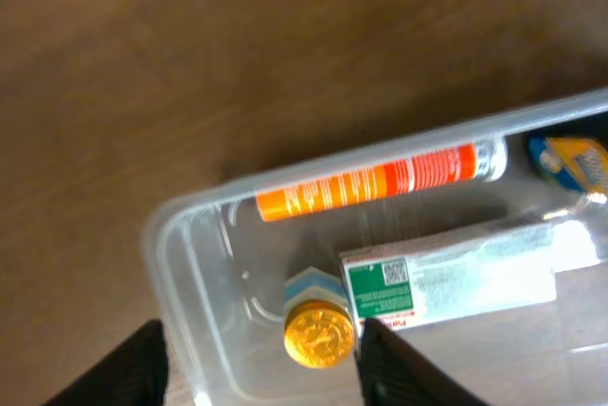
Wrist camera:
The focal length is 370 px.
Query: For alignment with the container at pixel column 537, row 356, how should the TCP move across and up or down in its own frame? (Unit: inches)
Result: Right: 7.7 in and down: 5.5 in.
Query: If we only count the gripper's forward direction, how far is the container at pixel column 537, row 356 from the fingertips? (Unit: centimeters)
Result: 11.9 cm.
